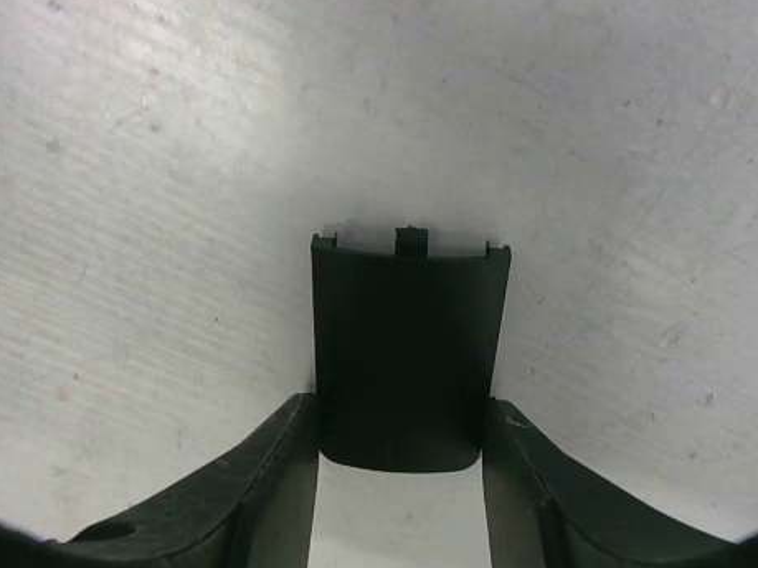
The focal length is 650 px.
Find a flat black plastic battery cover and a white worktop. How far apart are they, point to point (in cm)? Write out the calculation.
Flat black plastic battery cover: at (400, 326), depth ~ 12.9 cm
White worktop: at (136, 136), depth ~ 11.9 cm
Offset across the image ~ 6.0 cm
Depth offset = 12.9 - 11.9 = 1.0 cm
Total distance = sqrt(offset across the image**2 + depth offset**2) = sqrt(6.0**2 + 1.0**2) = 6.1 cm
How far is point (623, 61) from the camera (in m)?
0.11
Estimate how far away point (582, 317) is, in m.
0.14
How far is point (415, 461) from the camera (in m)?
0.15
